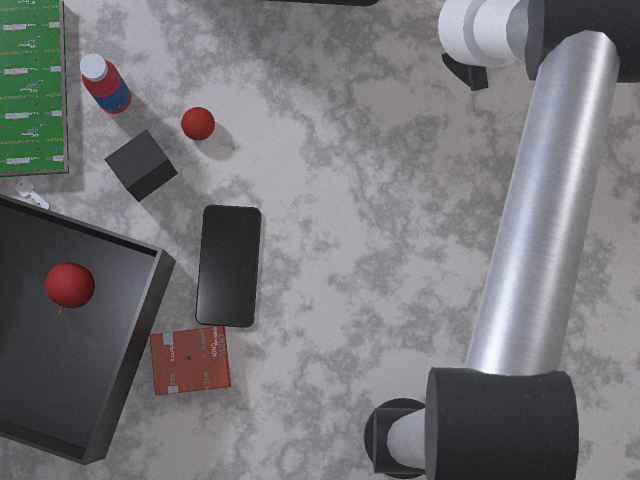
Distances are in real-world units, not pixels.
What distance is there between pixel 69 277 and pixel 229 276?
19.6 centimetres

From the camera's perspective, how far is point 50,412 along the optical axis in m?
1.328

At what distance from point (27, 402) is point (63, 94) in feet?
1.289

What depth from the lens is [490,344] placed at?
64.4cm

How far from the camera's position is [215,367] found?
1310 millimetres

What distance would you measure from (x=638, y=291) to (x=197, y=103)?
613 millimetres

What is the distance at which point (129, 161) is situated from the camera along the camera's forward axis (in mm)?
1283

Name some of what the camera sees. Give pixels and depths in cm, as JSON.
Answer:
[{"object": "box", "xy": [141, 165], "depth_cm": 128.2}, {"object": "bottle", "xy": [105, 84], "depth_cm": 127.6}]

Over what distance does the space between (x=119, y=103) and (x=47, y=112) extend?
0.092m

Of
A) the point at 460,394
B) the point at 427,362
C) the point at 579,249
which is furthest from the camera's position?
the point at 427,362

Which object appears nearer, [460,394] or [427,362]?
[460,394]

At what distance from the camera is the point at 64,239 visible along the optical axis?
135.8 centimetres

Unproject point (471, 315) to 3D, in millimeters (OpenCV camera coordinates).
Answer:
(191, 95, 1350)

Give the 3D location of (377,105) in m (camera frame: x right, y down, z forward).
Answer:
(0.075, -0.174, 1.386)

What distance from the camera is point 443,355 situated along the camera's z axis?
1343 millimetres

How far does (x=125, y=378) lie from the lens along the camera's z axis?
127.8cm

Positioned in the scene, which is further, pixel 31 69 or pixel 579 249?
pixel 31 69

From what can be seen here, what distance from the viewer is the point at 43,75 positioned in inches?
53.52
